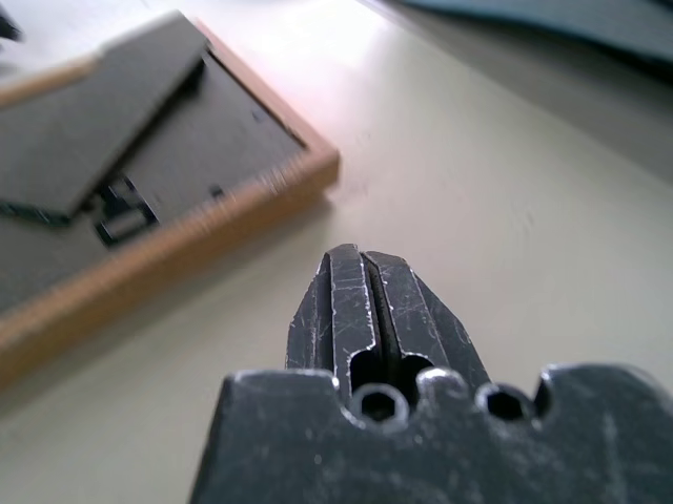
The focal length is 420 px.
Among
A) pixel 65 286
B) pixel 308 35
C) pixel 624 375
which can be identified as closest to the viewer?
pixel 624 375

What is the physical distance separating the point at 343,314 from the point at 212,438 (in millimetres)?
30

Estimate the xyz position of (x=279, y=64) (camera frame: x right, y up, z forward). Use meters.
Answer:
(-0.031, 0.113, 0.249)

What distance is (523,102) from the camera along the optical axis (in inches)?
9.19

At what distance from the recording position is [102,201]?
16.1 centimetres

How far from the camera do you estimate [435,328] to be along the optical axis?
67 millimetres

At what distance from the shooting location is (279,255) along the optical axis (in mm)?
170

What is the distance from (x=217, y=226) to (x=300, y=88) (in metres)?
0.12

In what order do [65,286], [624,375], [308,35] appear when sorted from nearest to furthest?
1. [624,375]
2. [65,286]
3. [308,35]

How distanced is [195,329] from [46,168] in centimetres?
9.1

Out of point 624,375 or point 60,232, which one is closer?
point 624,375

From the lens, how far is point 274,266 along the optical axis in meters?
0.17

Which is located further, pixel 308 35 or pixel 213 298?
pixel 308 35

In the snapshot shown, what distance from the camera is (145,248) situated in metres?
0.15

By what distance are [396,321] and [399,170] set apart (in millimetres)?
144

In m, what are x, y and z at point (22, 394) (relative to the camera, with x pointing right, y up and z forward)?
(-0.102, -0.047, 0.136)

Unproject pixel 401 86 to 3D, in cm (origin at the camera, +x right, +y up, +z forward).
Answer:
(4.1, 9.6, 24.0)

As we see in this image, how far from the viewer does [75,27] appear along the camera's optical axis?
0.27 m

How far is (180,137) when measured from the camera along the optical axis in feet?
0.60

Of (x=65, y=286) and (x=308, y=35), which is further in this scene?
(x=308, y=35)

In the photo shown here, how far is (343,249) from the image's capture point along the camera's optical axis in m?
0.09

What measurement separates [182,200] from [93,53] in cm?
17.0

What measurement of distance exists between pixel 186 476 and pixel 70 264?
0.269 feet
